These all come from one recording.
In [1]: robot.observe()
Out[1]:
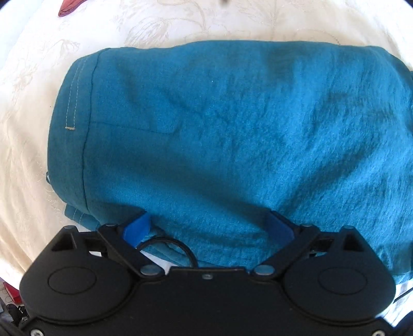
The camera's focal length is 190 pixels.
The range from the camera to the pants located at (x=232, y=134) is 110 millimetres.
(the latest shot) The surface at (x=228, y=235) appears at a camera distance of 120 millimetres.
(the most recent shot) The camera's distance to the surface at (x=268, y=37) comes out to 121 millimetres.
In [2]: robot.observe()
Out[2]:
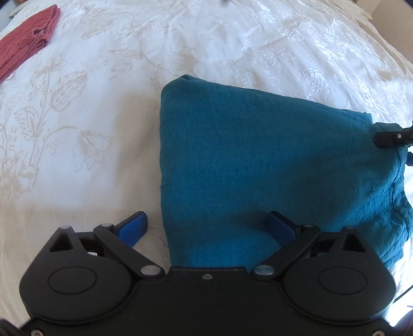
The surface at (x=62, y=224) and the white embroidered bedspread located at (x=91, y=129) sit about 98 millimetres from each other.
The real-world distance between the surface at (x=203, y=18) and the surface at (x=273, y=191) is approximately 284 millimetres.
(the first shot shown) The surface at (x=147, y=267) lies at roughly 61 millimetres from the camera.
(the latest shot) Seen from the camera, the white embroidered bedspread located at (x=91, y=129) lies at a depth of 166 millimetres.
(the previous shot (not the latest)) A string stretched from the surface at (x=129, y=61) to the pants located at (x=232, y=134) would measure 88 millimetres.
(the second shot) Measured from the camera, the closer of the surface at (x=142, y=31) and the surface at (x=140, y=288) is the surface at (x=140, y=288).
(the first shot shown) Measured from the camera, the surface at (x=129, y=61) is 111 millimetres away.
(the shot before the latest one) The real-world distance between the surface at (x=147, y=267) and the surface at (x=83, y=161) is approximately 97 millimetres.
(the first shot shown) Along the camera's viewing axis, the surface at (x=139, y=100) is 112 millimetres out.
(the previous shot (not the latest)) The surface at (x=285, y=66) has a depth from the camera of 99 millimetres.
